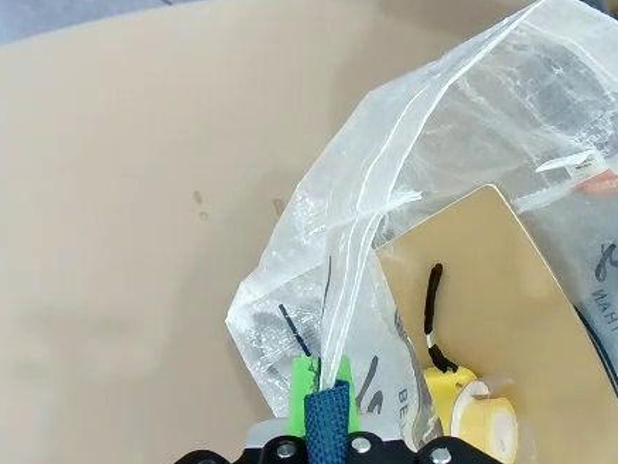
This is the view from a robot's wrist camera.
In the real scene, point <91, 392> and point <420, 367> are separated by 231 millimetres, point to point.
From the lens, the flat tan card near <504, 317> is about 216 millimetres away.
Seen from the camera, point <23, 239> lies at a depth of 342 millimetres.
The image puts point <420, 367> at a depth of 243 millimetres.
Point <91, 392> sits 327 millimetres from the camera.
